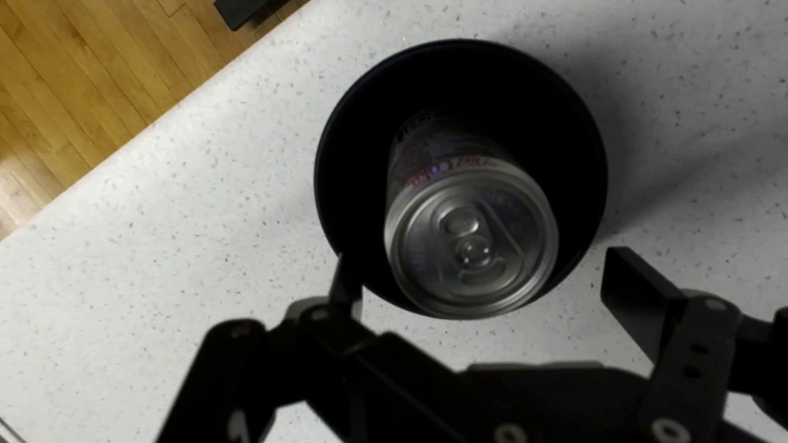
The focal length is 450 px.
**Question:** Can you estimate how wide the can at (471, 226) actually is?
**Answer:** 5.3 cm.

**Question:** What is the distance between the camera and the can at (471, 226)?
**Answer:** 13.9 cm.

